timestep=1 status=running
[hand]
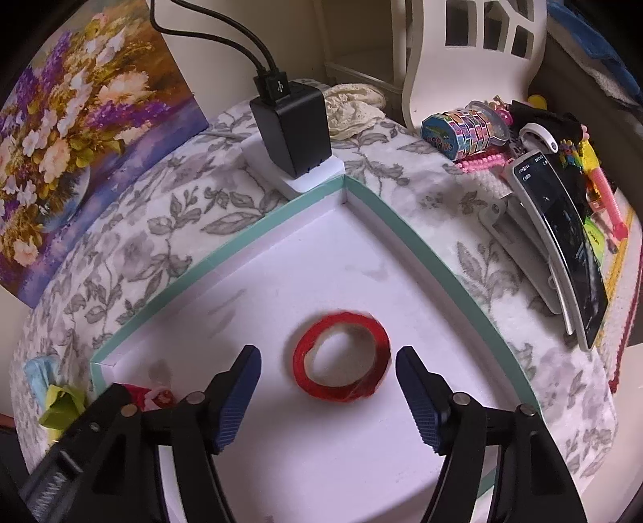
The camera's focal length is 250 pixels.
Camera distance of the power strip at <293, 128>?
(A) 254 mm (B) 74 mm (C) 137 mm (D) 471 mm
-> (C)
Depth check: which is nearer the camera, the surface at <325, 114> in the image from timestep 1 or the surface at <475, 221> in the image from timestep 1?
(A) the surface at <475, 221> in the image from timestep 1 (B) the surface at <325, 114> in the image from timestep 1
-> (B)
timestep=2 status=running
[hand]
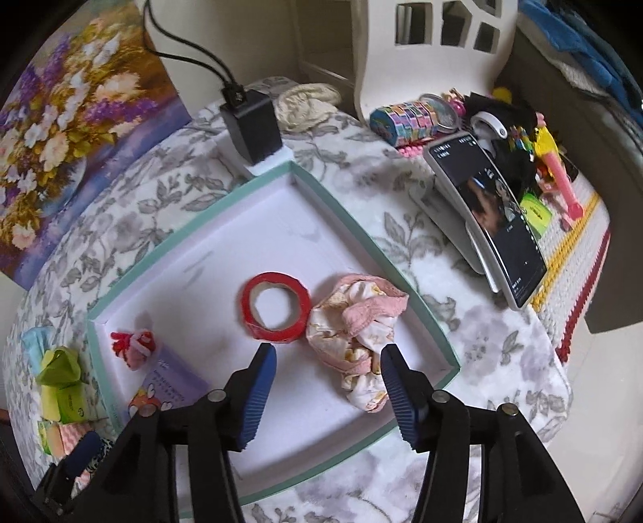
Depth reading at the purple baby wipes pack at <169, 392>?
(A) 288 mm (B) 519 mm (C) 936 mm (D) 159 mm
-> (D)
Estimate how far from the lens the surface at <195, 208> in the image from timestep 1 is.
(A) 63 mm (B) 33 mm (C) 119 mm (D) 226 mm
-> (D)
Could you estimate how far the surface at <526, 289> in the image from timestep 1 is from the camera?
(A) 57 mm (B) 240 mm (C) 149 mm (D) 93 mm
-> (C)
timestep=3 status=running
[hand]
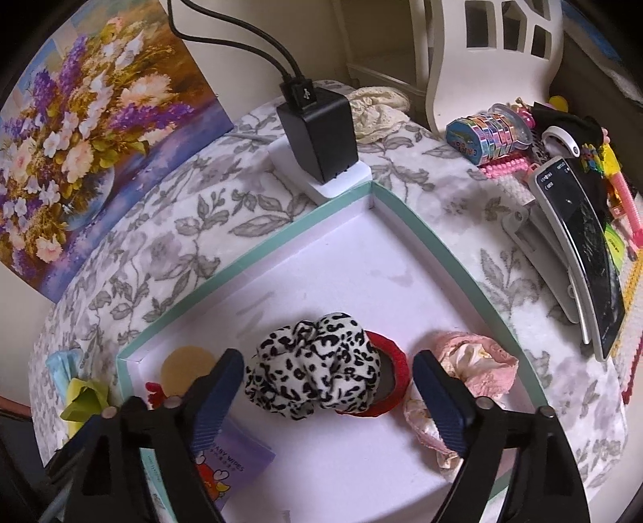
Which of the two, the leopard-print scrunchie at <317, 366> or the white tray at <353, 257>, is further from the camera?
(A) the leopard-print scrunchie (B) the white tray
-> (B)
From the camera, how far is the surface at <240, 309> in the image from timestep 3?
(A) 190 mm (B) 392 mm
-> (A)
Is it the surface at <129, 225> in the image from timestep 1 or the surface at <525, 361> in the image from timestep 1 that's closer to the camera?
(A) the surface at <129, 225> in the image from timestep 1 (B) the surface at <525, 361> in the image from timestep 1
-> (B)
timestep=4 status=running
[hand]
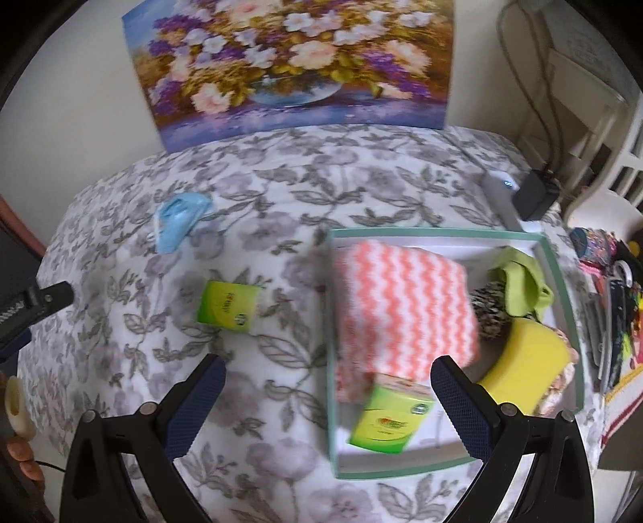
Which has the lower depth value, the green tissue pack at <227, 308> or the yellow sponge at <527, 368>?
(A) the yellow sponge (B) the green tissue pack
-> (A)
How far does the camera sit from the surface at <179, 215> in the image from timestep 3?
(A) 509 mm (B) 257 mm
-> (B)
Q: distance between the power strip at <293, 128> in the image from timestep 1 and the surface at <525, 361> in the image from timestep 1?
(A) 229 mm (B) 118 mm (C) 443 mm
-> (A)
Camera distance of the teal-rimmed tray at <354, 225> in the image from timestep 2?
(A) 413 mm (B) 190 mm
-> (B)
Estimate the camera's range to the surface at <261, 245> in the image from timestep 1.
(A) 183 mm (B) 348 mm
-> (A)
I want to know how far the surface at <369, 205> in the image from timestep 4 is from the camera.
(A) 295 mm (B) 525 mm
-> (A)
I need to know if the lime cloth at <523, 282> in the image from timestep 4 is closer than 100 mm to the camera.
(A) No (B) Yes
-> (A)
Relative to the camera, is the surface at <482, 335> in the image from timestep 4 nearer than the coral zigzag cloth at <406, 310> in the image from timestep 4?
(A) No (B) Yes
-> (A)
